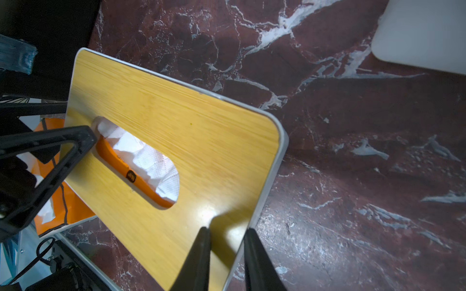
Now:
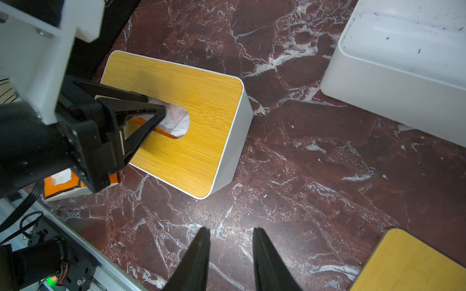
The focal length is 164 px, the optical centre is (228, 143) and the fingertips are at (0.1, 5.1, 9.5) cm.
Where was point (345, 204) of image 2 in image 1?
[432, 241]
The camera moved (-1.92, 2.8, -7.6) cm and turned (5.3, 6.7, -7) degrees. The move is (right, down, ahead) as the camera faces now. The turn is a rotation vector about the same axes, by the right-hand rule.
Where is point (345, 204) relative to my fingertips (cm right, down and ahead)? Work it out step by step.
Same point in image 1: (432, 241)
Lens distortion: small
Corrected for the turn = (432, 241) rotated by (-5.3, -6.7, 7) degrees = (387, 271)
Shift in y = 271 - 204 = 67 px
Pixels from centre = 271 - 143 = 128 px
Depth = (focal length * move down - pixels from centre * move ahead) / shift = (164 * 2.8 - 128 * (-7.6)) / 67 = (459.2 - (-972.8)) / 67 = 1432 / 67 = 21.4 cm
Right of the camera ≈ 15.4 cm
Down from the camera ≈ 7.5 cm
From the fingertips = (right, down, depth) - fingertips = (15.4, 7.5, 21.4) - (0.1, 5.1, 9.5) = (15.3, 2.4, 11.9) cm
Between the fingers? no
